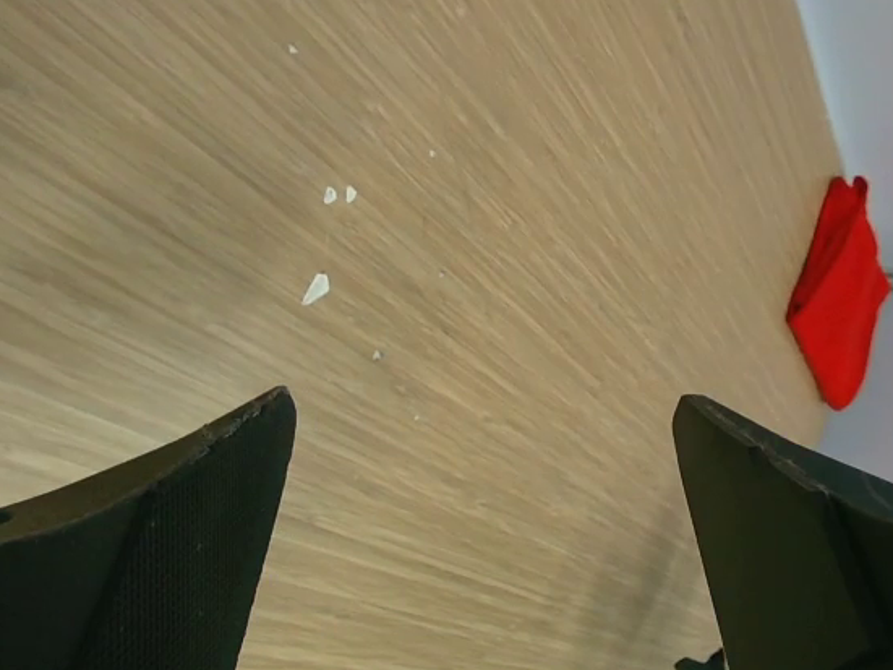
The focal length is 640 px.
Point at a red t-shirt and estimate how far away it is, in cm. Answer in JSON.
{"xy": [838, 300], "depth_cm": 74.0}
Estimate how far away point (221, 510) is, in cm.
11.0
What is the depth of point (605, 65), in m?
0.400
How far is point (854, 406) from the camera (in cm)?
89.9
